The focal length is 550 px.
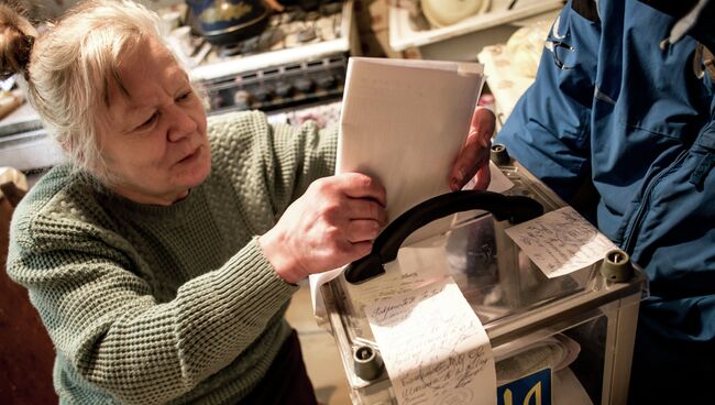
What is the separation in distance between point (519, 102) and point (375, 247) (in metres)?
0.50

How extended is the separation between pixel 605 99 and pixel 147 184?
684 mm

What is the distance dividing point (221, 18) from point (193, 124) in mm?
1100

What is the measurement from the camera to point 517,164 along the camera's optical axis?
773 mm

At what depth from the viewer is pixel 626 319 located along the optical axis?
1.81ft

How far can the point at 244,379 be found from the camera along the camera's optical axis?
949mm

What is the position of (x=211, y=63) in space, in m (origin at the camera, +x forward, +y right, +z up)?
(1.82, -0.48, 0.46)

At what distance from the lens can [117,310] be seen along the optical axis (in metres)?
0.72

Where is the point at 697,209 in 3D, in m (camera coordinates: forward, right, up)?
(0.61, 0.38, -0.01)

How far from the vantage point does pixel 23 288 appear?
1288 mm

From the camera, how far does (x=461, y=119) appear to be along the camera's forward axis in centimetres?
58

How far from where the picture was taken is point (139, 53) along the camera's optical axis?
2.56 feet

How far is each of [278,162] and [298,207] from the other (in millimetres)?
389

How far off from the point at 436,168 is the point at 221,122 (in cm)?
56

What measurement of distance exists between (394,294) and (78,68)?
54 cm

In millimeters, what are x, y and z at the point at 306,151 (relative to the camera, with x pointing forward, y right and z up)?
(1013, -94, 94)

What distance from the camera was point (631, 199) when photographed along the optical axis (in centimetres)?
69

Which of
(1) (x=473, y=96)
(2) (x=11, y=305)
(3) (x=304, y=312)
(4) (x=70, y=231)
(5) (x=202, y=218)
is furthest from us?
(3) (x=304, y=312)

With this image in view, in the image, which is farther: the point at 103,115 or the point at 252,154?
the point at 252,154

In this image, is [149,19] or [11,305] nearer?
[149,19]

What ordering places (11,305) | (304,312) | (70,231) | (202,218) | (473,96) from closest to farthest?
1. (473,96)
2. (70,231)
3. (202,218)
4. (11,305)
5. (304,312)

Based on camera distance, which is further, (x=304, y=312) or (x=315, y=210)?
(x=304, y=312)

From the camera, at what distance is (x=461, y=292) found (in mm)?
565
